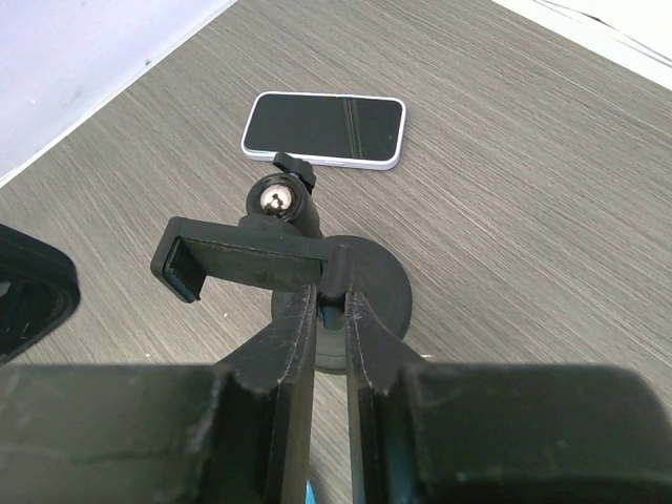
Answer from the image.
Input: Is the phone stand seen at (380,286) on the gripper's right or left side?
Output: Right
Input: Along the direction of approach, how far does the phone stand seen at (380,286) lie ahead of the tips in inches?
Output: 4.1 inches
